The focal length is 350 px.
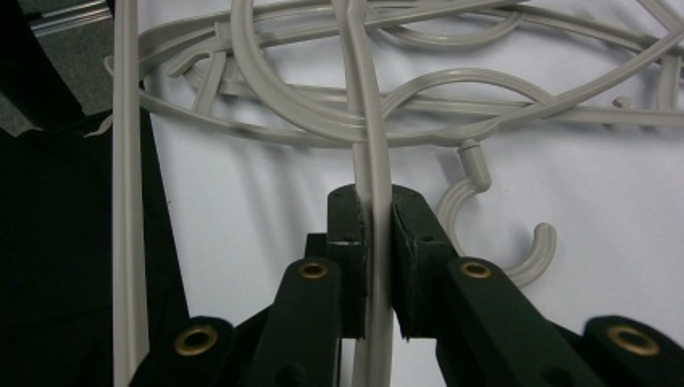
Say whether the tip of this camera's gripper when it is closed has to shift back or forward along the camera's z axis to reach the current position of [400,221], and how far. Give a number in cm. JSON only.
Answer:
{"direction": "back", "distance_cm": 3.2}

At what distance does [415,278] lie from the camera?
0.070 metres

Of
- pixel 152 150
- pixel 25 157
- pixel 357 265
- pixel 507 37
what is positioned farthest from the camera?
pixel 25 157

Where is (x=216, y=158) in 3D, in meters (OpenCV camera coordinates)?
(-0.078, -0.021, 0.219)

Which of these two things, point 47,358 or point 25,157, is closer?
point 47,358

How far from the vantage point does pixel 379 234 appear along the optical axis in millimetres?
86

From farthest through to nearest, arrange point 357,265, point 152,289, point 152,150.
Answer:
point 152,150
point 152,289
point 357,265

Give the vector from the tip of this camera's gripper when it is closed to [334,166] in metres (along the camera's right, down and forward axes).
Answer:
(-0.013, -0.023, 0.105)

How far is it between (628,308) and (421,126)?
0.495ft

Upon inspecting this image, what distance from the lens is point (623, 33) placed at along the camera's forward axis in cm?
23.7

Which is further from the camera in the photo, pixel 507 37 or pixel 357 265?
pixel 507 37

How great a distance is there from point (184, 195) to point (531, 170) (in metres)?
0.212

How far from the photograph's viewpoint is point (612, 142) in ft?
0.728

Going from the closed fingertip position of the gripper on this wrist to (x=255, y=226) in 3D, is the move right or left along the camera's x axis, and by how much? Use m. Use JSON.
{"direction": "left", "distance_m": 0.058}

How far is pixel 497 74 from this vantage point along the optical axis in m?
0.214

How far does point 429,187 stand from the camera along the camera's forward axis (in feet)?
0.694

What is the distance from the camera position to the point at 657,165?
21.6 centimetres

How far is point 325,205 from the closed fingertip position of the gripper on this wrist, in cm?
9.7

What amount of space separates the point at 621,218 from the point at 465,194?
0.098 m

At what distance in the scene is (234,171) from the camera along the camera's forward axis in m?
0.216

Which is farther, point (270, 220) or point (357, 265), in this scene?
point (270, 220)

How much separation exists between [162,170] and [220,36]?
0.101 metres

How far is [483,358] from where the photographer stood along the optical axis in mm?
51

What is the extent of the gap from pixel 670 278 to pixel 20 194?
0.426 metres

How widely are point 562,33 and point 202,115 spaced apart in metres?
0.261

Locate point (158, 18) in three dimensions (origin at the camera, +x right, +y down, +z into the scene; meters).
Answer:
(-0.139, -0.133, 0.265)

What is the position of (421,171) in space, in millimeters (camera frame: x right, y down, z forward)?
(49, -13, 215)
